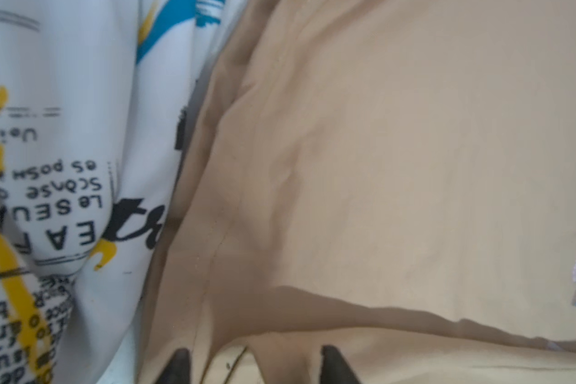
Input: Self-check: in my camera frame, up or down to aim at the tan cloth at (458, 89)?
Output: up
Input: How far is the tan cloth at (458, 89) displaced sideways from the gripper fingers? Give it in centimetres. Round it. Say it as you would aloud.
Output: right by nine centimetres
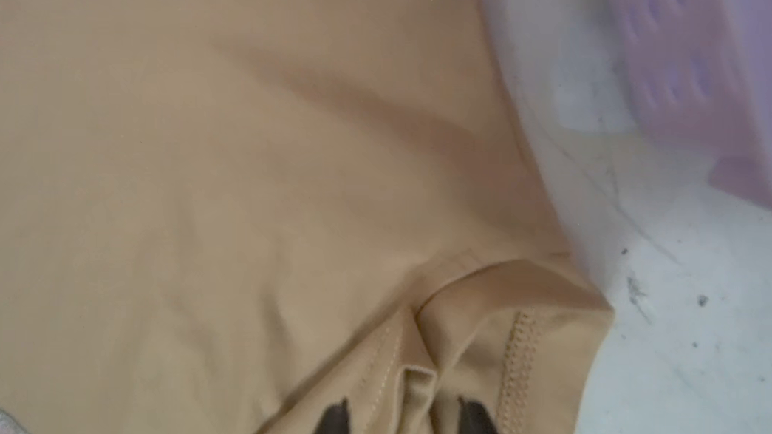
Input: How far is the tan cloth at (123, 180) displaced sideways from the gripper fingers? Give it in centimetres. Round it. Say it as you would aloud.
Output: left by nine centimetres
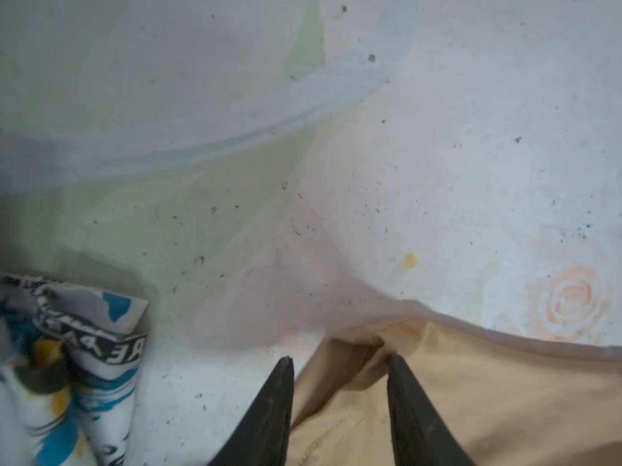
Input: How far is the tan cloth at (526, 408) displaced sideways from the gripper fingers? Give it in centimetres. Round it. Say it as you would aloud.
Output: right by nine centimetres
